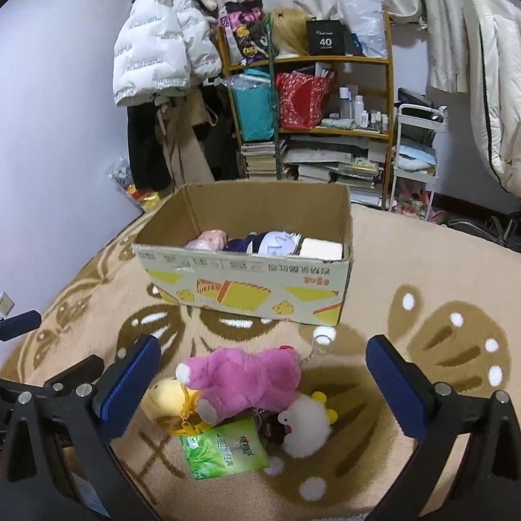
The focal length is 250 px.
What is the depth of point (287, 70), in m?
0.78
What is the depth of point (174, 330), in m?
0.31
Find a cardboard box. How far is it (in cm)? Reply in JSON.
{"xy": [294, 288], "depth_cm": 24.4}
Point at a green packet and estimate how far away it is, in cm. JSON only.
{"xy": [229, 449], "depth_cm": 17.5}
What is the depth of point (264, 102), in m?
0.84
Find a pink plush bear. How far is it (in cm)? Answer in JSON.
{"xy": [234, 380], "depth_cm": 18.1}
